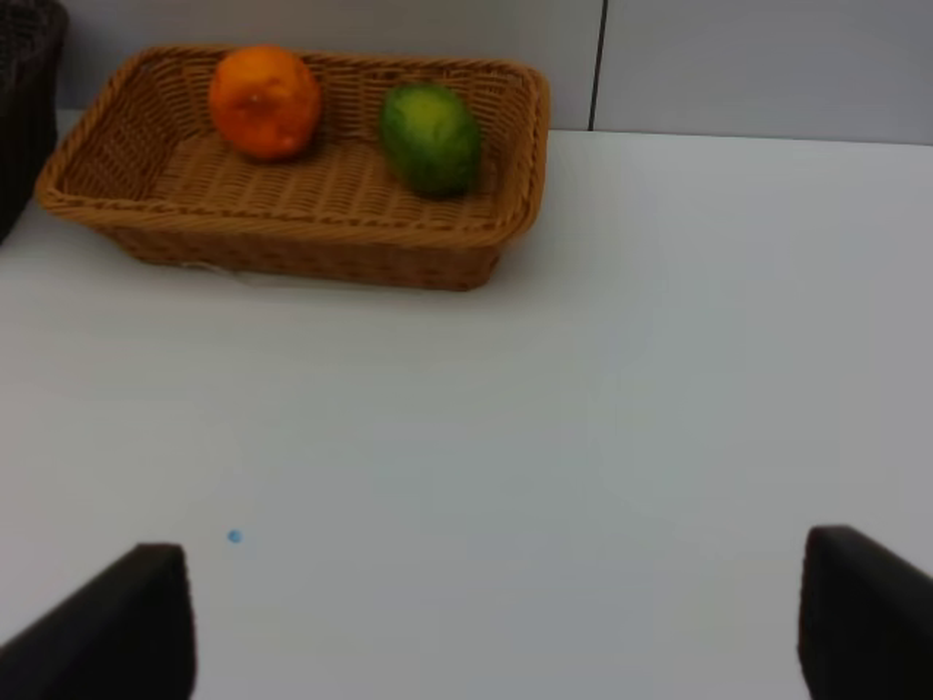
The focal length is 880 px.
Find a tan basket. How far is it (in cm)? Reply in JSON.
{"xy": [292, 245], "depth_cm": 51.9}
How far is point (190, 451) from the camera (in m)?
0.463
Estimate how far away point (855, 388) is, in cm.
48.3
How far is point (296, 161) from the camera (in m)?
0.623
